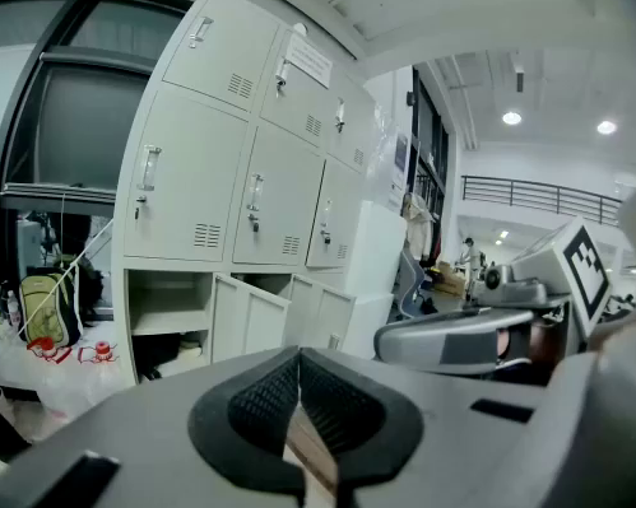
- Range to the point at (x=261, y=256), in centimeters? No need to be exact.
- ~60 centimeters
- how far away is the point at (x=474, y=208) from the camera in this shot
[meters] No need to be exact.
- ~5.28 meters
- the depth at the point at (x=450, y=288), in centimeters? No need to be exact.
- ~435 centimeters
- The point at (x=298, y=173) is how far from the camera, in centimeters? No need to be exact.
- ~64 centimeters
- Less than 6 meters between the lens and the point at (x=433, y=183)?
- Yes
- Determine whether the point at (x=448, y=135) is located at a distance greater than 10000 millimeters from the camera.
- No
